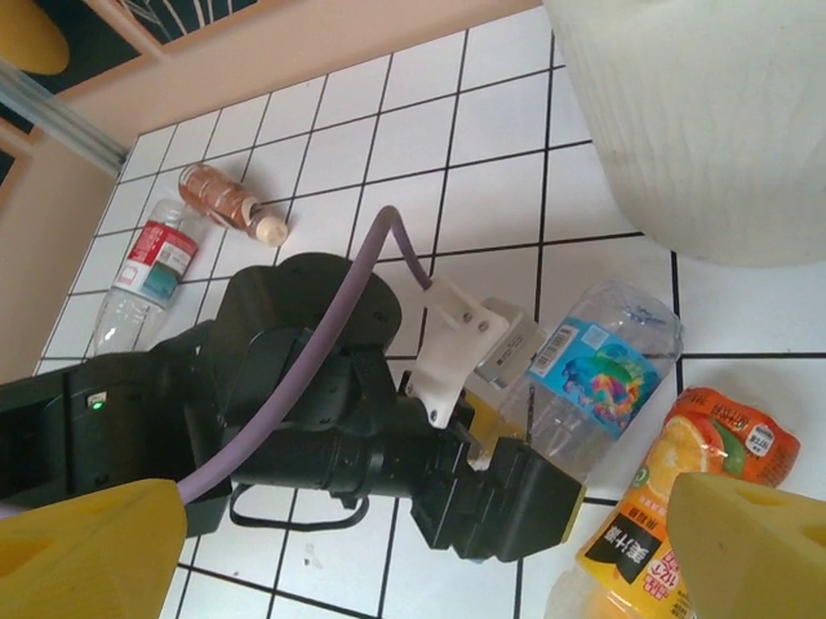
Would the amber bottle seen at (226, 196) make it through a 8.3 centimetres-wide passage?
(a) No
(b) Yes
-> (b) Yes
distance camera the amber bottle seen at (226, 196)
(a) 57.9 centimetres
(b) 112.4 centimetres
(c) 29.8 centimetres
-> (a) 57.9 centimetres
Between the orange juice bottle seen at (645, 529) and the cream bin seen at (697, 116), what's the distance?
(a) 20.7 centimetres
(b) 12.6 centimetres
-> (a) 20.7 centimetres
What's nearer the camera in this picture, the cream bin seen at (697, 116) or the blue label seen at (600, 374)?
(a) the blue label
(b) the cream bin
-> (b) the cream bin
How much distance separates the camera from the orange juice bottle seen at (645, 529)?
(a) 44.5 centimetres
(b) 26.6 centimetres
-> (b) 26.6 centimetres
